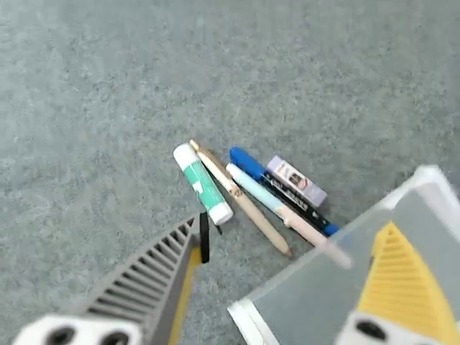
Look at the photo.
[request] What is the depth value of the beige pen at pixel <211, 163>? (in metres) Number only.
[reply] 0.320
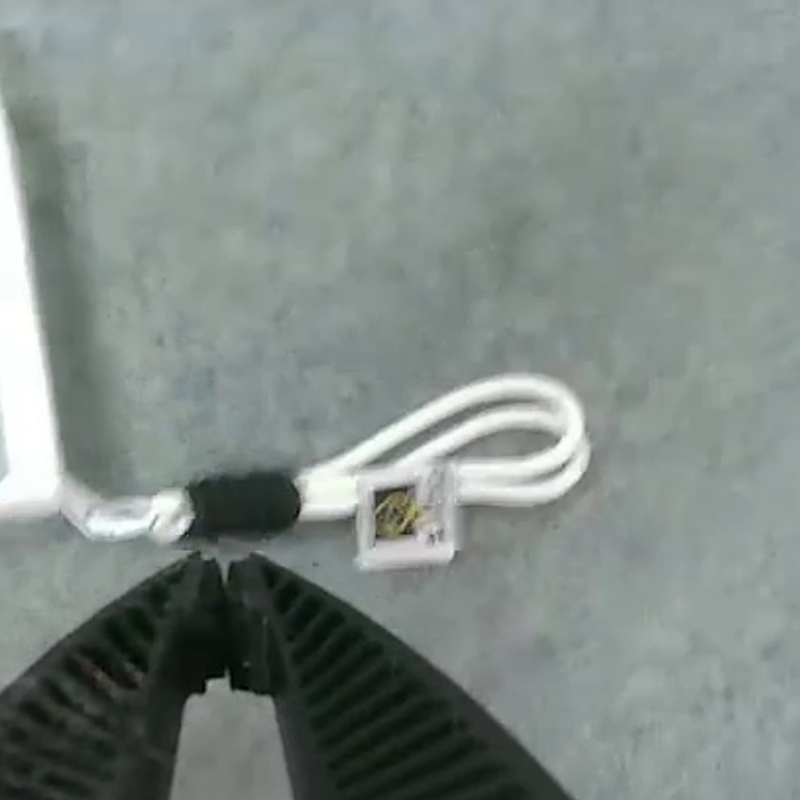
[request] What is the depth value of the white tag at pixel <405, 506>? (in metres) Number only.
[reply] 0.253
